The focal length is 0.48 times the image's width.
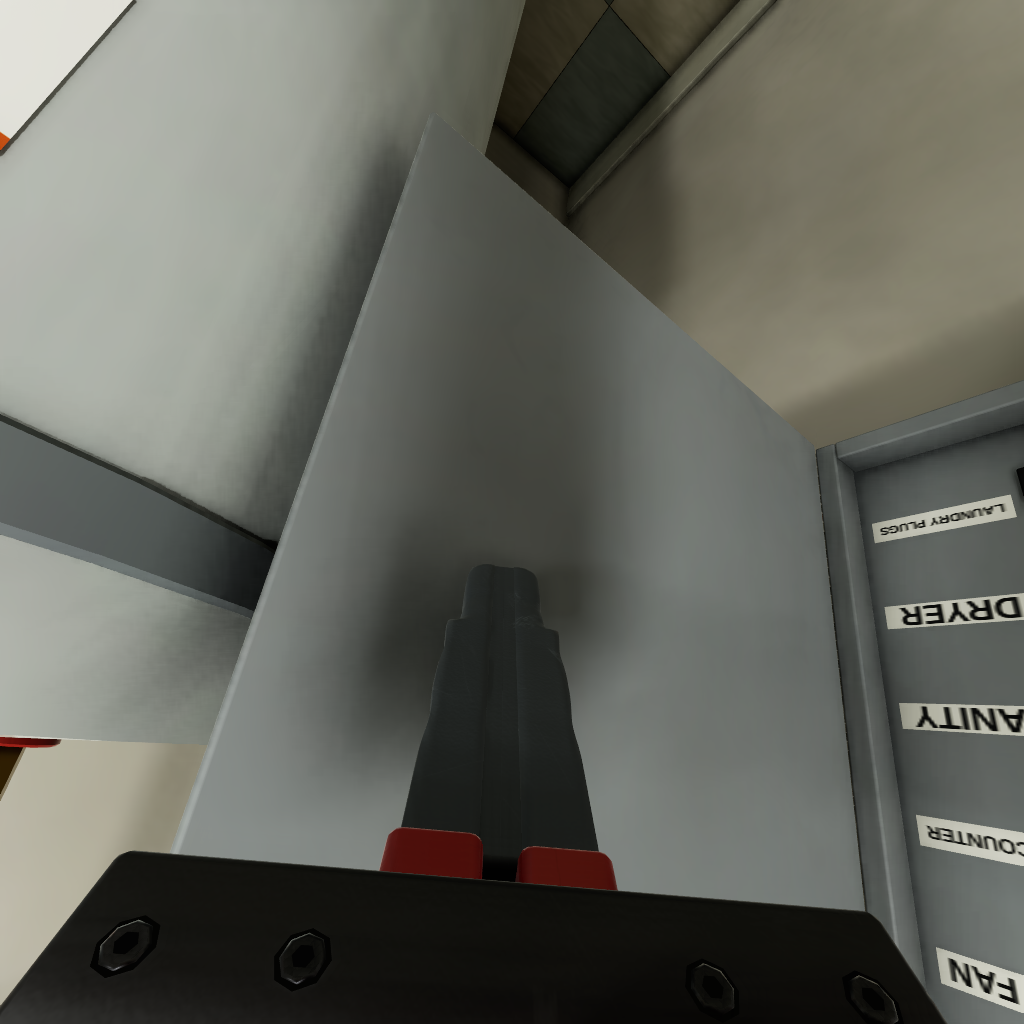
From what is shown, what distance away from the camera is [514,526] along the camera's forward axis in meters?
0.203

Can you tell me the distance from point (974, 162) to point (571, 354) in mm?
540

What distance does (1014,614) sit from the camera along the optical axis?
1.025 feet

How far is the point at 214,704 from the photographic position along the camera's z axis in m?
0.180

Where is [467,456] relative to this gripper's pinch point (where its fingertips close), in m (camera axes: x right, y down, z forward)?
(-0.013, -0.046, 0.031)

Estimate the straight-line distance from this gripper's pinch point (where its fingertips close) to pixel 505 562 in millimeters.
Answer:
30

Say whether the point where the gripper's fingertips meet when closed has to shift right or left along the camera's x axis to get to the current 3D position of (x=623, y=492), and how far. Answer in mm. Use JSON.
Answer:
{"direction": "right", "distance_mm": 57}

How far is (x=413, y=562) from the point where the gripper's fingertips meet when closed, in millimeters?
31

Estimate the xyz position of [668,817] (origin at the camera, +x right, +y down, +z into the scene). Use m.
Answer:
(0.065, 0.127, 0.216)

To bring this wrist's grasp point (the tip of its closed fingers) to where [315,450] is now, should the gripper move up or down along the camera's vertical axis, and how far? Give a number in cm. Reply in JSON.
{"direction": "up", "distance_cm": 4.4}

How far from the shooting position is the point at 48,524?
117mm

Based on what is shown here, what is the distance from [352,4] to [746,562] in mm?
334

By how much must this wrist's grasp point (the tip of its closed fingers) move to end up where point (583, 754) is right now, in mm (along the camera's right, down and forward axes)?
(31, 67, 30)

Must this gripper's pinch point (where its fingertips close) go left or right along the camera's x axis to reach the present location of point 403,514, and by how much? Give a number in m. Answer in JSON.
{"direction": "left", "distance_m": 0.033}

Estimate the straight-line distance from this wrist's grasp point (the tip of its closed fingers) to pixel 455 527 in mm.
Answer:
32

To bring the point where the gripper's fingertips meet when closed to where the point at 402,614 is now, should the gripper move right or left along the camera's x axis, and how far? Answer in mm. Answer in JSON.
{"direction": "left", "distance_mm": 31}

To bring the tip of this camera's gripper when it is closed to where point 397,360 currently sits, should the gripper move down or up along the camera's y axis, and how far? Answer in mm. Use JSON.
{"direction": "up", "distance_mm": 80}

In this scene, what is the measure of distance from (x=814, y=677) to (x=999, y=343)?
334 mm

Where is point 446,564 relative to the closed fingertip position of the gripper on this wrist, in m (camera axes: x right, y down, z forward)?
(-0.019, -0.007, 0.013)

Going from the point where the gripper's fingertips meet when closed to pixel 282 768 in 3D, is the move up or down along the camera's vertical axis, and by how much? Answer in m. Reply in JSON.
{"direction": "down", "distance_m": 0.042}
